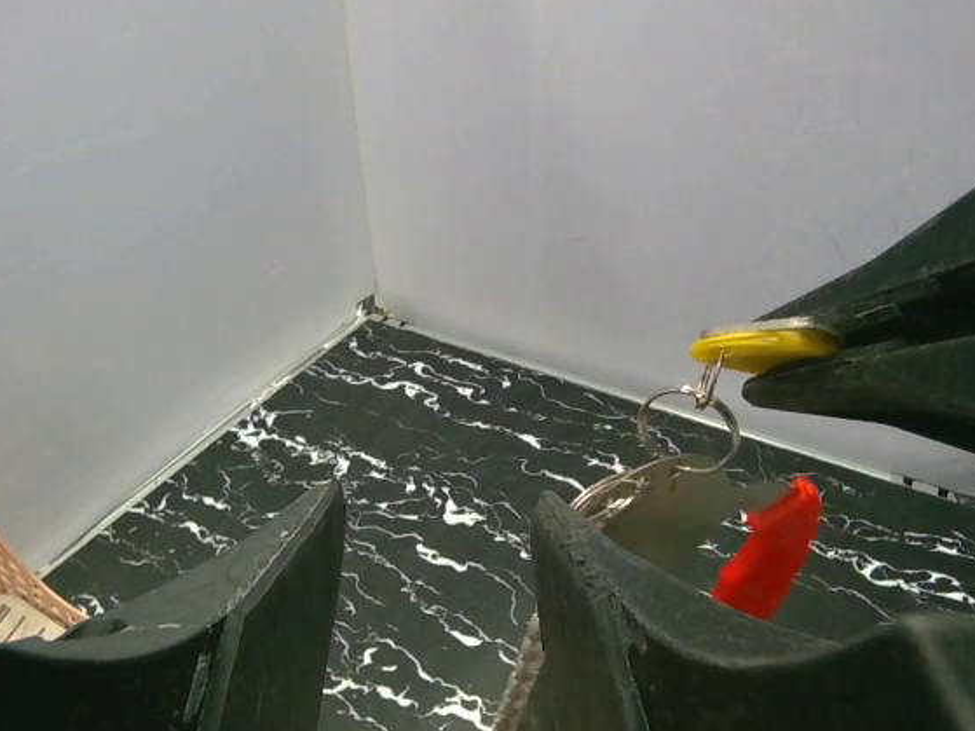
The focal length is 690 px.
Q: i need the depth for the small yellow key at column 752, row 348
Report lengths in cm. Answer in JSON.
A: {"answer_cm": 13}
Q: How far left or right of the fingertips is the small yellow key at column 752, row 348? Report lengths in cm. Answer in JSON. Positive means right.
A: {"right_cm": 6}
